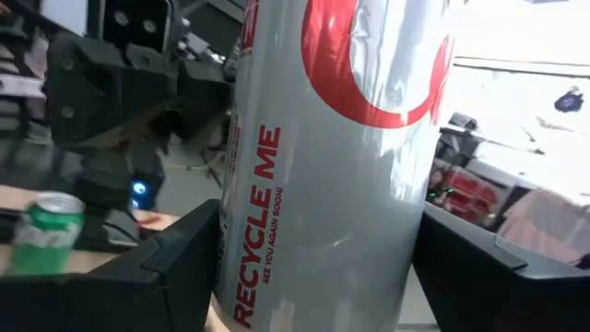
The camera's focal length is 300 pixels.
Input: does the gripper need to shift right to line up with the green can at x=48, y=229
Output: no
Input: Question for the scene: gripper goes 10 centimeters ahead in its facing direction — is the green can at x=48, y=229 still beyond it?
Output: yes
